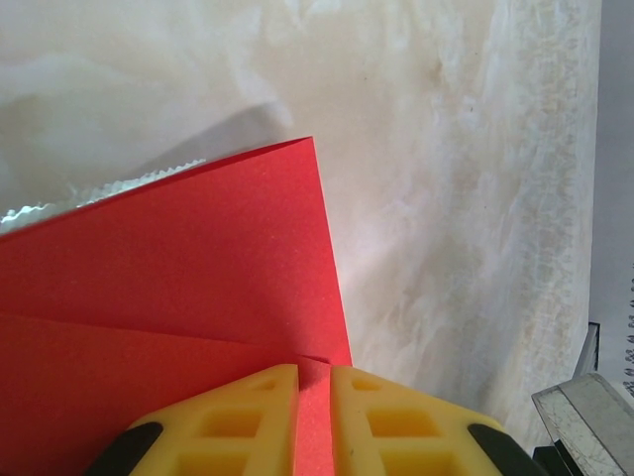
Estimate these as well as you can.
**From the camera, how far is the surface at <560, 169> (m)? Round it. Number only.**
0.31

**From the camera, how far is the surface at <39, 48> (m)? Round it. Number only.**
0.06

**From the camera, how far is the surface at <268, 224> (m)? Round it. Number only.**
0.09

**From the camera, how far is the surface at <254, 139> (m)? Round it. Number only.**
0.09

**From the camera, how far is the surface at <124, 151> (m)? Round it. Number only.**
0.07

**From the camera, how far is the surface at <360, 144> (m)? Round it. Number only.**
0.11

